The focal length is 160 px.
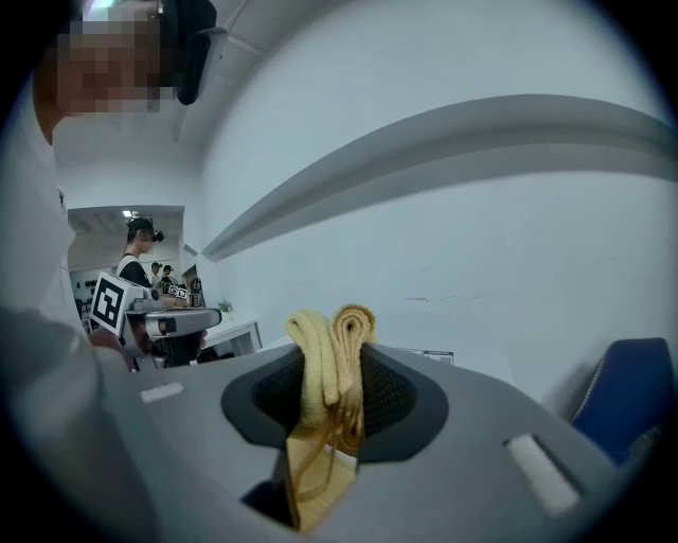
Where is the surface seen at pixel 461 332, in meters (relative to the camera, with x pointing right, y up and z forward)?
(0.392, -0.207, 0.417)

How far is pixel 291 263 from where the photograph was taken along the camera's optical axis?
2.814ft

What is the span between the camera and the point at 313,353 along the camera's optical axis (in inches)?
3.56

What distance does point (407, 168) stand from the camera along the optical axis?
1.539ft

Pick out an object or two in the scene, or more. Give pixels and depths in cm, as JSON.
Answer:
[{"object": "cloth", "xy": [339, 355], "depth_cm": 9.3}]

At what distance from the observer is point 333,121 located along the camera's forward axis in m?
0.423

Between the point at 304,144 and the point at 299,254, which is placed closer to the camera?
the point at 304,144

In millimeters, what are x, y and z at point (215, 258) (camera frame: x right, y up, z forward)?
(-1623, 126, 1802)

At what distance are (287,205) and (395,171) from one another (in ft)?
1.906

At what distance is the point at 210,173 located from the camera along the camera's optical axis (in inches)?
49.17

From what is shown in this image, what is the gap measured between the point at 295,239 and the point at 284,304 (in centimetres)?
41.3

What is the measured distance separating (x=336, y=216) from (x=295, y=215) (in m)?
0.271

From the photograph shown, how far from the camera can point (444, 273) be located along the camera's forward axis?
1.459 ft

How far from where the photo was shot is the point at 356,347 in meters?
0.096

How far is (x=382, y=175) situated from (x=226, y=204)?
1.055m

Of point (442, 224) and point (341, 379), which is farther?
point (442, 224)

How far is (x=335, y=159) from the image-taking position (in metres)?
0.490

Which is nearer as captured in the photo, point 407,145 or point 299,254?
point 407,145
